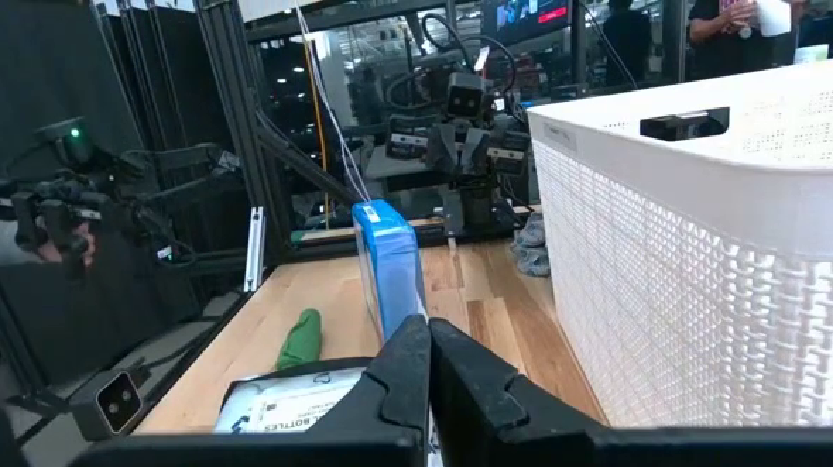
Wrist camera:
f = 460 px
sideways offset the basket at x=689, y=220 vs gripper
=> Right 0.095 m
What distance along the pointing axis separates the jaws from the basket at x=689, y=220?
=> 0.059 m
